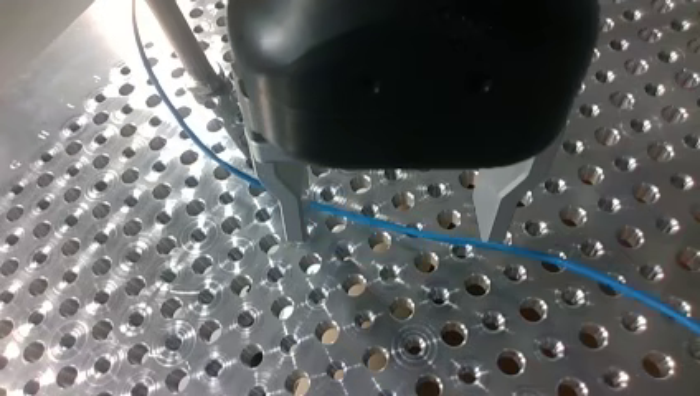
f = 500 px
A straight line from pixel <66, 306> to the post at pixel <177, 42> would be 121 mm long.
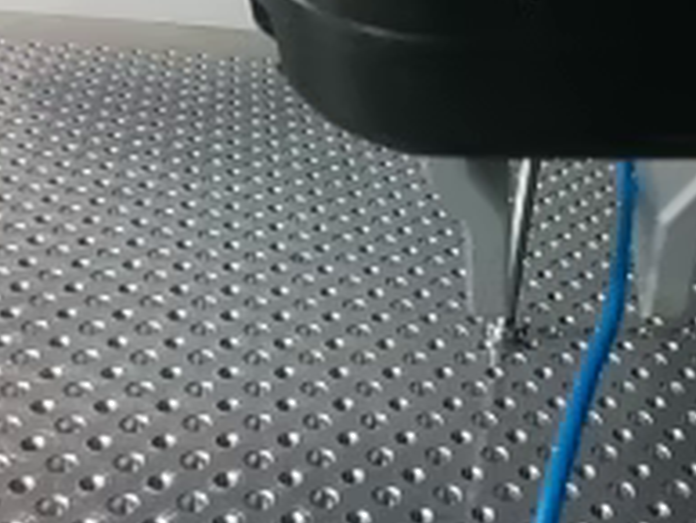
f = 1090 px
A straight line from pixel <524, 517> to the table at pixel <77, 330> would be 185 mm long.
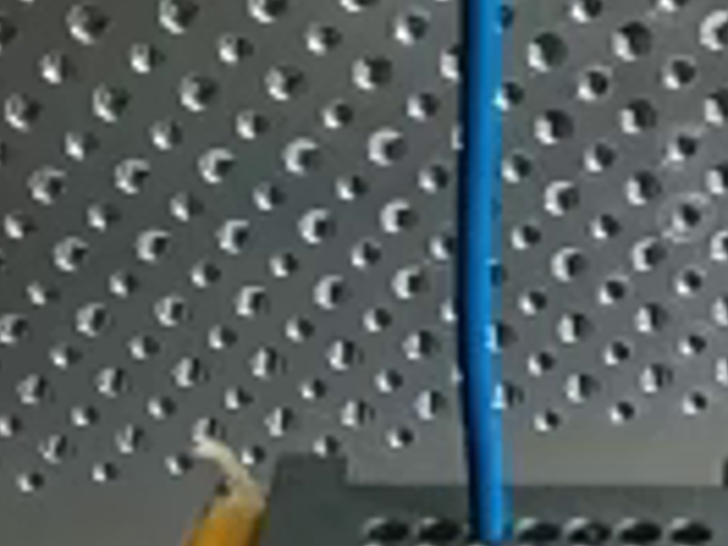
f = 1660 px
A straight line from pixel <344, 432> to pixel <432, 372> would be 32 mm long.
